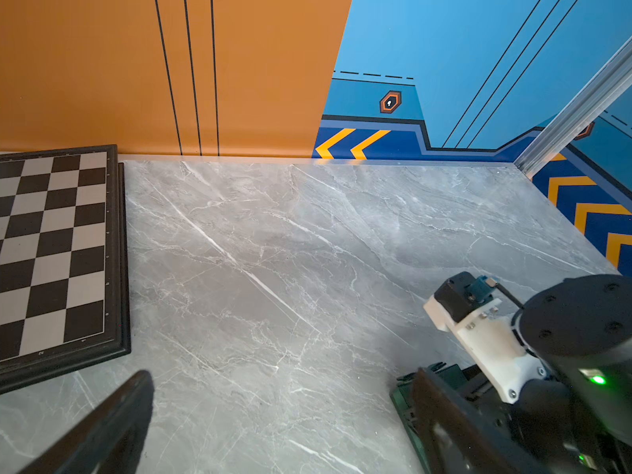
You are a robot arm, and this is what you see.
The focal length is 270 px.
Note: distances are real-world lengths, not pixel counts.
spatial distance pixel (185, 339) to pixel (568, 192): 88cm.
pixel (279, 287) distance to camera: 37cm.
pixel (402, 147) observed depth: 65cm.
